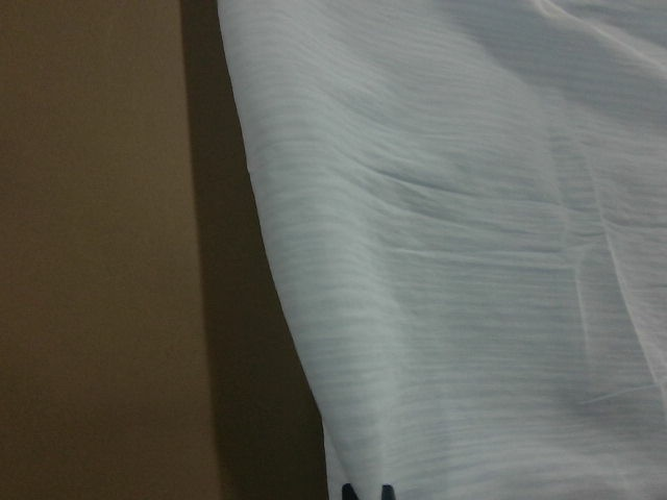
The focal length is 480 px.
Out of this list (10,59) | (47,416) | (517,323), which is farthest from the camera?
(517,323)

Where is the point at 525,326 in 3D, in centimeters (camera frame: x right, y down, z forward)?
(8.8, 3.4, 22.2)

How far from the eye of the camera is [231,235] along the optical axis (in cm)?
19.6

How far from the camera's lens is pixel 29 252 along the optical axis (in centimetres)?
17.3

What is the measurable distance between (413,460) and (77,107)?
0.623 ft

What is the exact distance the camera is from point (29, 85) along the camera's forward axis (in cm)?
18.6

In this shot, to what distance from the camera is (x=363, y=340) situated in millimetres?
165

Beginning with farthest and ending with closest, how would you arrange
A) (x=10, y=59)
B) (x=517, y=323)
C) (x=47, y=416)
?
(x=517, y=323)
(x=10, y=59)
(x=47, y=416)

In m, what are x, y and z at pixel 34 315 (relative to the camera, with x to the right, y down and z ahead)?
(-0.105, 0.022, 0.169)

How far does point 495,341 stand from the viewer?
0.216 metres

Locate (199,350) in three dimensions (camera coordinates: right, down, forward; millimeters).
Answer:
(-51, 37, 183)

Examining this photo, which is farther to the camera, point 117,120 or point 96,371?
point 117,120

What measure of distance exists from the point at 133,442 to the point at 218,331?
47 mm

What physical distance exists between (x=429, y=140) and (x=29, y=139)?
6.56 inches

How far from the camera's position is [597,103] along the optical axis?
269 mm

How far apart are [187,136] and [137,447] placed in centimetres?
12.0

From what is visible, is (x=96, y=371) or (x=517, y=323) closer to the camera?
(x=96, y=371)

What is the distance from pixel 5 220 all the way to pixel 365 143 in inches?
5.57

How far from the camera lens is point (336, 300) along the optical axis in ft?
0.544

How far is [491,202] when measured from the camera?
0.760 feet

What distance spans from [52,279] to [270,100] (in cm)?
10.3

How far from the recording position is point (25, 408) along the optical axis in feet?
0.532
